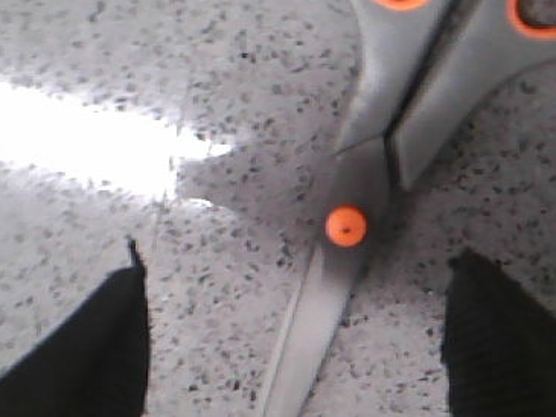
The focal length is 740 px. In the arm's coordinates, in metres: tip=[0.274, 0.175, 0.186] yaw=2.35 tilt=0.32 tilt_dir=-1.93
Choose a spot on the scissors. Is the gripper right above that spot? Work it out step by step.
Scissors: pixel (404, 111)
Where the gripper would land: (342, 222)
Gap right in the picture ≈ 0.015 m
Gap up in the picture ≈ 0.027 m
Picture right, in the arm's axes = (cos(yaw), sin(yaw)) = (cos(2.35), sin(2.35)) = (-0.703, 0.711)
Picture up, in the arm's axes = (-sin(yaw), cos(yaw)) = (-0.711, -0.703)
Move = gap right · picture right + gap up · picture up = 0.015 · (-0.703, 0.711) + 0.027 · (-0.711, -0.703) = (-0.030, -0.008) m
Target = tip + move = (0.274, 0.175) + (-0.030, -0.008) = (0.244, 0.167) m
Distance to move = √((-0.030)² + (-0.008)²) = 0.031 m
Lined up (within 0.02 m)? 0.031 ≥ 0.02, so no
